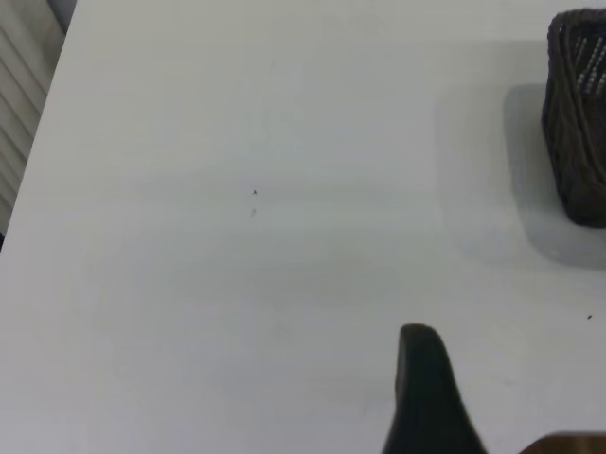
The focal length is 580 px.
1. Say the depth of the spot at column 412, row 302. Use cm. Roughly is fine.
48 cm from the camera.
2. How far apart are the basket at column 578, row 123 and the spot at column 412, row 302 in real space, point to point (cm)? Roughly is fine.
I get 19 cm.
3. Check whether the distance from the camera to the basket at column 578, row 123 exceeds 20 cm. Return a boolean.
True
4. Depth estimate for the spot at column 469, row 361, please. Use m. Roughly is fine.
Depth: 0.45 m.
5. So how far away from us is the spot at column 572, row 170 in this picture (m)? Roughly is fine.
Roughly 0.47 m from the viewpoint.
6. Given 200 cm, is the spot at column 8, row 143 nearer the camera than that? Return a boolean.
True
